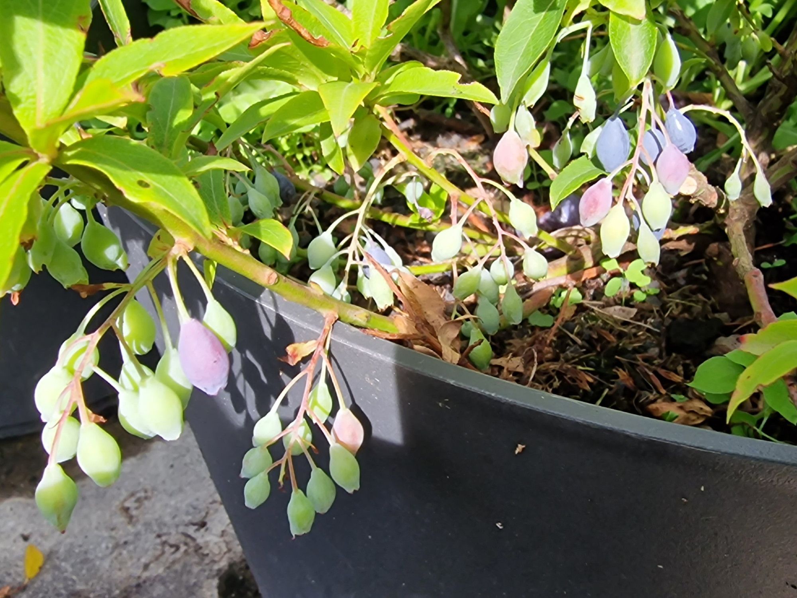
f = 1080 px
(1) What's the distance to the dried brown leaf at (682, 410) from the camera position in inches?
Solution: 13.7 inches
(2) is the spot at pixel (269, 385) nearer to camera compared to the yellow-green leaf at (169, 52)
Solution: Nope
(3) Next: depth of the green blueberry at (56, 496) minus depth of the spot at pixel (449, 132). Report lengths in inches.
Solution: -9.4 inches
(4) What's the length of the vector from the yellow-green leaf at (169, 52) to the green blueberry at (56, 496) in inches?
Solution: 4.5 inches
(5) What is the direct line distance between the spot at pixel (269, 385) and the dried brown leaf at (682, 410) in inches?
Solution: 5.2 inches
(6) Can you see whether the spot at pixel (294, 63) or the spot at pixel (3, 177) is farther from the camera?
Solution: The spot at pixel (294, 63)
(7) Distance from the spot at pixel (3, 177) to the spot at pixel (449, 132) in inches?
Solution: 11.7 inches
